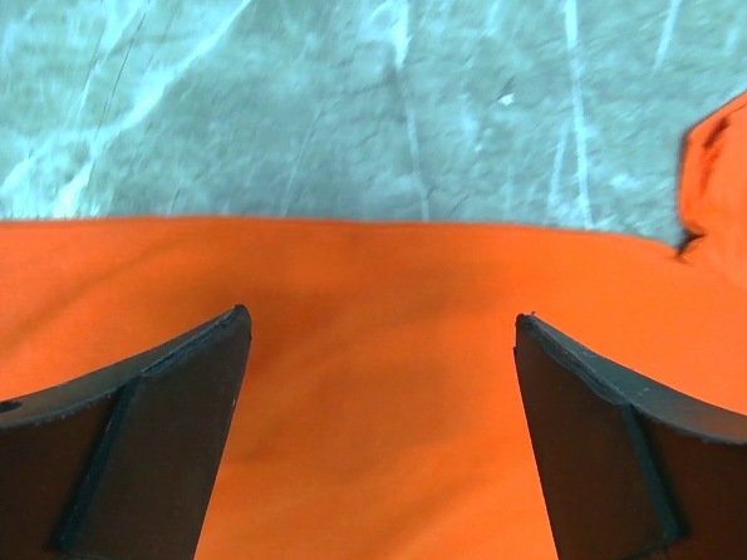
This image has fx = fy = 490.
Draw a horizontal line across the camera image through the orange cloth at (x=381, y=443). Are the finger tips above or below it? above
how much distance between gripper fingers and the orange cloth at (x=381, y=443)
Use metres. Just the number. 0.088
